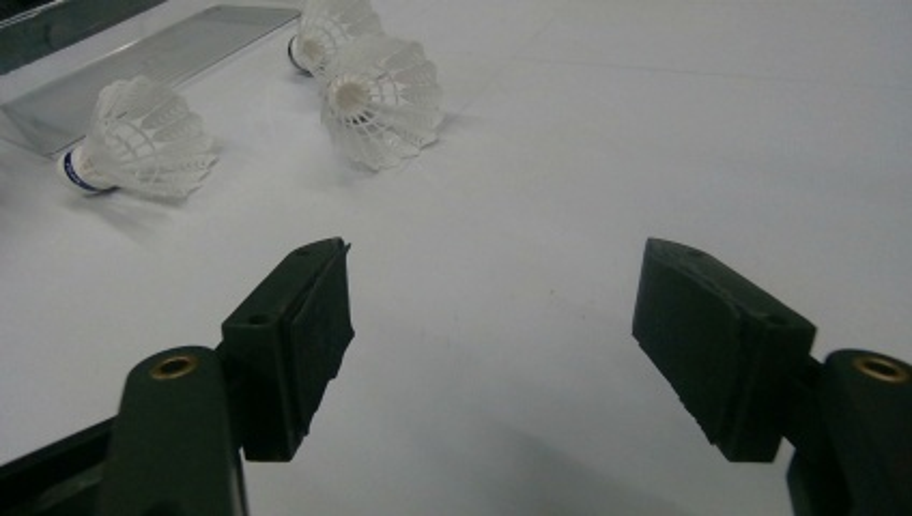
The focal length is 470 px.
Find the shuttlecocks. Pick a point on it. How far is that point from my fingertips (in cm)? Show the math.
Where the fingertips would meet: pixel (491, 294), depth ≈ 11.2 cm
Shuttlecocks: pixel (145, 147), depth ≈ 26.8 cm
Forward = object depth − fingertip depth = 26.8 − 11.2 = 15.6 cm
Right of the fingertips ≈ -18.8 cm
Down from the fingertips ≈ -7.3 cm
Straight-line distance = √(forward² + right² + down²) = √(15.6² + (-18.8)² + (-7.3)²) = 25.5 cm
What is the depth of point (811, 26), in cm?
27.8
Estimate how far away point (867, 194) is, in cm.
17.9
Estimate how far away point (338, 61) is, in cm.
22.4
